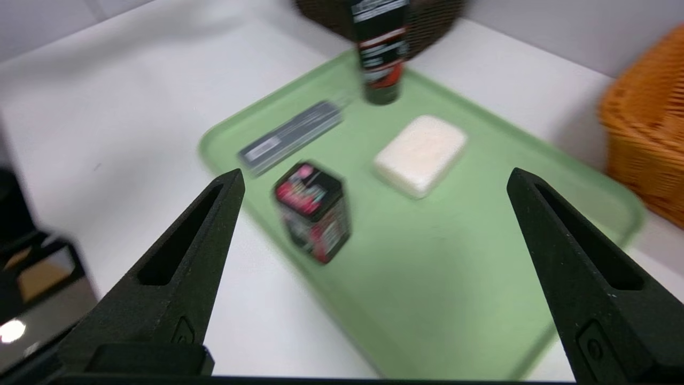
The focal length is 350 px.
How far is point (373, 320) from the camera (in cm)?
27.0
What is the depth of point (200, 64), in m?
0.505
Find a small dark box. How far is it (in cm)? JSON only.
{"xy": [312, 211], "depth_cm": 24.1}
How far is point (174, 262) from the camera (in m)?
0.089
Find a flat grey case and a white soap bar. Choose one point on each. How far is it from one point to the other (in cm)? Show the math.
Flat grey case: pixel (291, 136), depth ≈ 38.1 cm
White soap bar: pixel (420, 154), depth ≈ 33.5 cm
Gap across the image ≈ 13.3 cm
Depth gap = 38.1 - 33.5 = 4.6 cm
Distance = √(gap across the image² + depth gap²) = √(13.3² + 4.6²) = 14.1 cm
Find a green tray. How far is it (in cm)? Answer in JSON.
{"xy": [460, 240], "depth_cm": 31.0}
